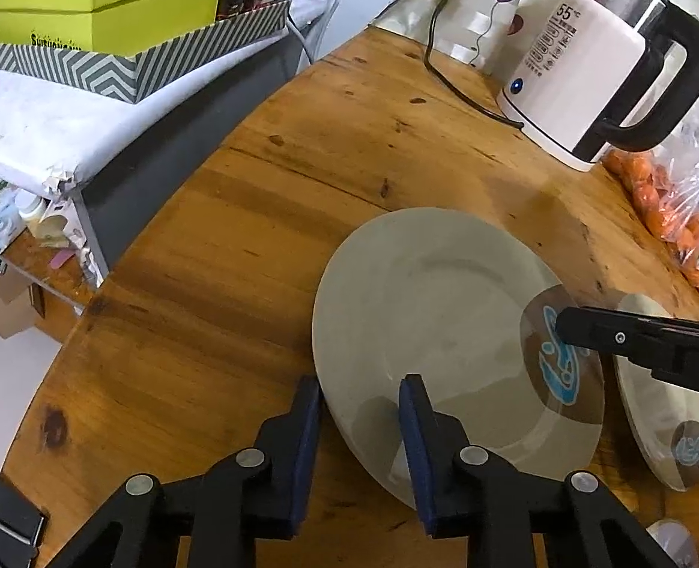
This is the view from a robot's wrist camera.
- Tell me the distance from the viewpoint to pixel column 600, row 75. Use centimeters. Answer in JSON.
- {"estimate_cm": 26}
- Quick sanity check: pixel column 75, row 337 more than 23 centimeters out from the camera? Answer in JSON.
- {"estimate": false}
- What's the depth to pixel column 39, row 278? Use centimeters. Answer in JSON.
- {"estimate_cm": 37}
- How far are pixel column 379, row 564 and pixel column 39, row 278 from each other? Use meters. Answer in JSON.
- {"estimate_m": 0.51}
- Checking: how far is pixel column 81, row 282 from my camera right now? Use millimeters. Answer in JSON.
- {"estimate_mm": 384}
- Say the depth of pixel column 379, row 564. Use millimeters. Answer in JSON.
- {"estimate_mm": 103}
